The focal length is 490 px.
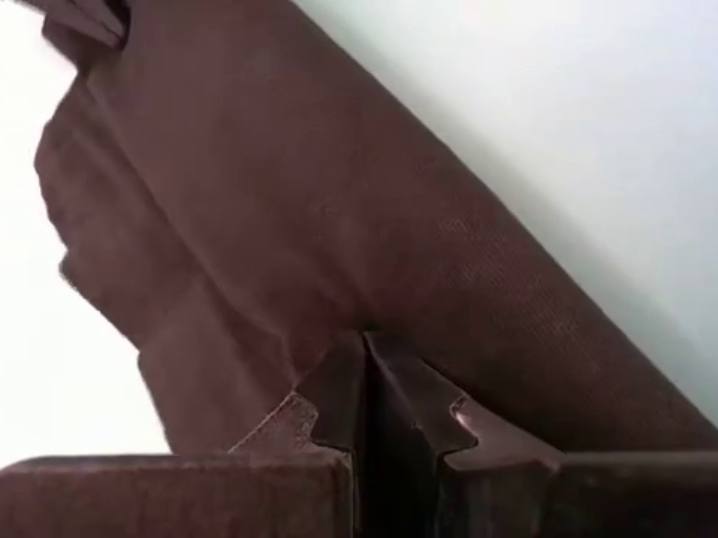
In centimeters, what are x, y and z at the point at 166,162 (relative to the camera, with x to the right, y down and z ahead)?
(-5.7, -3.2, 13.9)

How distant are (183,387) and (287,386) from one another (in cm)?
3.8

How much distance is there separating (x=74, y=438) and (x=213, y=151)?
4.47 inches

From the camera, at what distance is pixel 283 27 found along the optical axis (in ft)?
0.408

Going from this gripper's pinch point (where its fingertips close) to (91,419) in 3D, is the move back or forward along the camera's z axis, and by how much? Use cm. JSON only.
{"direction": "forward", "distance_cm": 4.7}

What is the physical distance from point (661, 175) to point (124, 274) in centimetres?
14.0

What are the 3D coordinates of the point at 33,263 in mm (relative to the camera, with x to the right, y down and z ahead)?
(-124, -2, 175)

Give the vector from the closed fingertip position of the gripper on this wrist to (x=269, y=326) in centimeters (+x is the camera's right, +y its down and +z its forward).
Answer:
(-2.4, -0.5, 1.2)

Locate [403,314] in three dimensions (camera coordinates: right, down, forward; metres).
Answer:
(0.010, 0.010, 0.109)

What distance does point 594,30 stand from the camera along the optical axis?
91 millimetres

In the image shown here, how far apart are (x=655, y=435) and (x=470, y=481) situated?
0.058 metres

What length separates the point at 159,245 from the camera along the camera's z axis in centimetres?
14.1

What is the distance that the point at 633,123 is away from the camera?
8.7 cm

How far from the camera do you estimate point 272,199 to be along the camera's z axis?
12.2 centimetres

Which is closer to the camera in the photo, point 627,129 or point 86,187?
point 627,129

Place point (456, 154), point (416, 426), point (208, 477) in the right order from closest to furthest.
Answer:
point (208, 477) < point (416, 426) < point (456, 154)

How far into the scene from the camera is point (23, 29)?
187mm

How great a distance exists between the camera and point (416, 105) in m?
0.109

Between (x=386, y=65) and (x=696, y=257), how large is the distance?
0.238ft

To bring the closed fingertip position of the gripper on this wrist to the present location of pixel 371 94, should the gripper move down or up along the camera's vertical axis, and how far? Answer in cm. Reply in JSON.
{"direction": "up", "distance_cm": 6.1}

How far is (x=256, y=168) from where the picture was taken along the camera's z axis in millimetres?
125

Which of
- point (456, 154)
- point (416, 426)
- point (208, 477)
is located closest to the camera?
point (208, 477)

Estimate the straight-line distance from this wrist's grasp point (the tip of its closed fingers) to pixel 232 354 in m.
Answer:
0.040

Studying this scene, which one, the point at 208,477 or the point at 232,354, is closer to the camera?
the point at 208,477

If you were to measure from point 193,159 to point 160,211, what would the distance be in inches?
0.78

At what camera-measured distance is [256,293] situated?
0.124 m

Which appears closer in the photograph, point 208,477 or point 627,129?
point 208,477
